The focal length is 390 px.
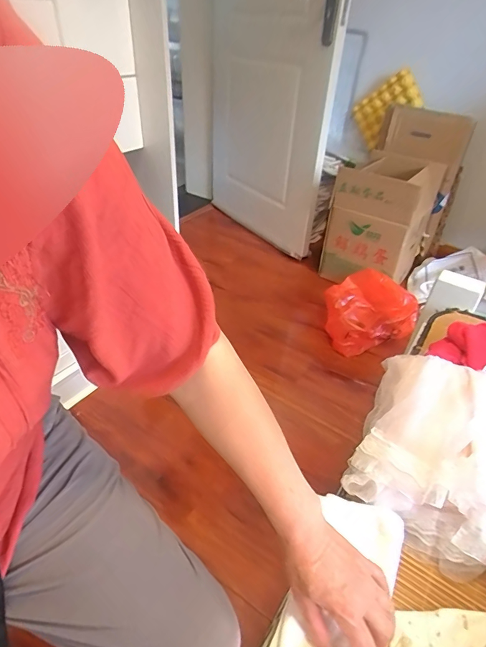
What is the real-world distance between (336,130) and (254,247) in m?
0.722

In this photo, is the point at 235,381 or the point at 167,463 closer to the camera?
the point at 235,381

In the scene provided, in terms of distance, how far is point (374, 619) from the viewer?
37.9 cm

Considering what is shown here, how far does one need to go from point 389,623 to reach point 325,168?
1.705 m

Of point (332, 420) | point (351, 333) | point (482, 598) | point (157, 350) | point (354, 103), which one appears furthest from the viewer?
point (354, 103)

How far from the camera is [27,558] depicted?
36.1 centimetres

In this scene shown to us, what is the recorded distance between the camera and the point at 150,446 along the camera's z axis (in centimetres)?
106.4

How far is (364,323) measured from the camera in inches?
50.76

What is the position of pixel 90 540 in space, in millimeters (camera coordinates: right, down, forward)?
(-149, 213, 382)

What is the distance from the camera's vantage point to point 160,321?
30.7 cm

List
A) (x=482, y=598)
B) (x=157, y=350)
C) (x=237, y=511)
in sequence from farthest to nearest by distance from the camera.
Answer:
1. (x=237, y=511)
2. (x=482, y=598)
3. (x=157, y=350)

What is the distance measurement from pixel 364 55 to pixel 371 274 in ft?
4.105

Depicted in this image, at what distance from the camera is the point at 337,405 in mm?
1167

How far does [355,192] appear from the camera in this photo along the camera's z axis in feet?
4.775

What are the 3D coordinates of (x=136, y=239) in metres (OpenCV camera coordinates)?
(-0.074, -0.058, 0.272)

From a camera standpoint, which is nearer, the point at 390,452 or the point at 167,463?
the point at 390,452

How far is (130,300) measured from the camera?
0.284m

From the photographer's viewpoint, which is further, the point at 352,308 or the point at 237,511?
the point at 352,308

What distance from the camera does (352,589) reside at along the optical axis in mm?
376

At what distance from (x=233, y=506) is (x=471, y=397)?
0.635 metres

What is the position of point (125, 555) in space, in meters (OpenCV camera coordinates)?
(-0.115, 0.228, 0.383)

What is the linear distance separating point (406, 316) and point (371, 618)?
1.077 meters

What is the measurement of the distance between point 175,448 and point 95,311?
0.890 m
